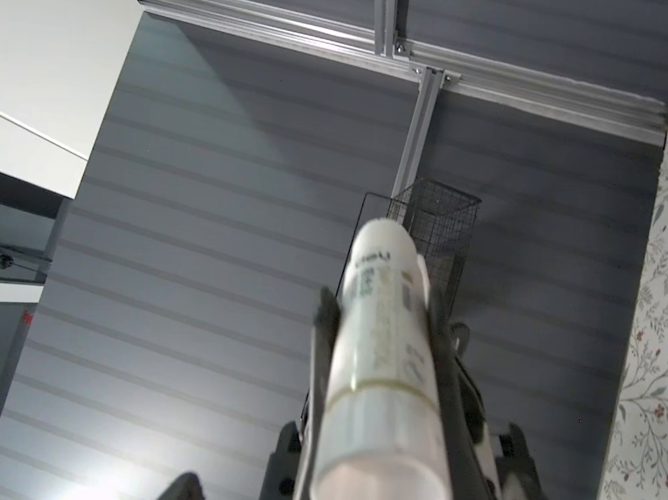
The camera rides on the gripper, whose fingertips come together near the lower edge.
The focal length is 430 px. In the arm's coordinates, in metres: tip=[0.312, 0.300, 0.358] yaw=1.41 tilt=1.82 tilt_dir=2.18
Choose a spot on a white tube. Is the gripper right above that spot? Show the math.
White tube: pixel (381, 381)
Where the gripper would land: right of the image
Error right in the image ≈ 0.023 m (measured in the arm's xy plane; from this camera angle, the point appears left of the landing spot)
Error up in the image ≈ -0.016 m
Image right, in the arm's axes = (cos(yaw), sin(yaw)) = (cos(1.41), sin(1.41)) = (0.160, 0.987)
Image up, in the arm's axes = (-sin(yaw), cos(yaw)) = (-0.987, 0.160)
Move = error right × image right + error up × image up = 0.023 × (0.160, 0.987) + (-0.016) × (-0.987, 0.160) = (0.019, 0.020) m
Target = tip + move = (0.312, 0.300) + (0.019, 0.020) = (0.331, 0.320) m
Length of the move = √(0.019² + 0.020²) = 0.028 m
Lined up (within 0.02 m)? 0.028 ≥ 0.02, so no
